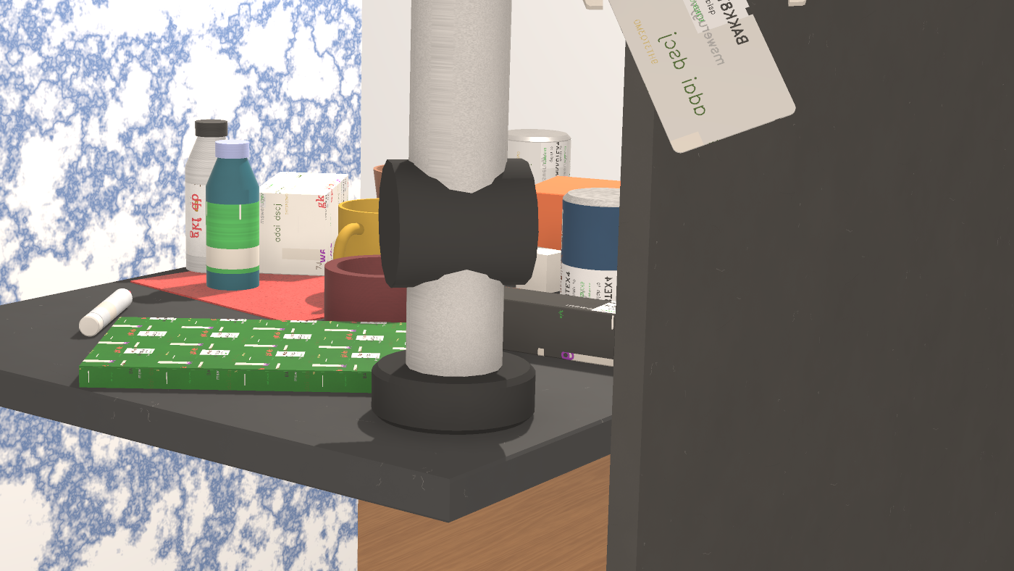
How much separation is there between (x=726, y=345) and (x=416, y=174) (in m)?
0.249

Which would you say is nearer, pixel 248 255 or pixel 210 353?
pixel 210 353

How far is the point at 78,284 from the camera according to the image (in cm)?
211.1

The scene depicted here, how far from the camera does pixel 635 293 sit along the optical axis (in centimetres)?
106.6

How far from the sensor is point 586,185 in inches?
70.96

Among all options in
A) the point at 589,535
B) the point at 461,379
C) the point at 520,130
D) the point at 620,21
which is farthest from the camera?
the point at 589,535

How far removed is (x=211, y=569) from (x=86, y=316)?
0.900 meters

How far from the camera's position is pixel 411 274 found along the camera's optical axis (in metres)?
1.268

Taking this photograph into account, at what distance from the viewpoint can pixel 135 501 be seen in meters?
2.230

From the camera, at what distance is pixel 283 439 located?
1.256 m

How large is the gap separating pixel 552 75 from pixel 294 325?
2.893 m

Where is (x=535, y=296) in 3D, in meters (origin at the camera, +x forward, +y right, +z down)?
(1.514, 0.023, 0.009)

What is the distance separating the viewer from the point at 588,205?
1.562m

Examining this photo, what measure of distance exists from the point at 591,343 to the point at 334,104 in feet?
3.393

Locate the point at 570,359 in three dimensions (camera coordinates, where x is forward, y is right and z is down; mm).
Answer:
(1482, 49, 57)

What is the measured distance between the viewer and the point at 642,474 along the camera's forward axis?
3.563 ft

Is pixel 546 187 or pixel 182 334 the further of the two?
pixel 546 187
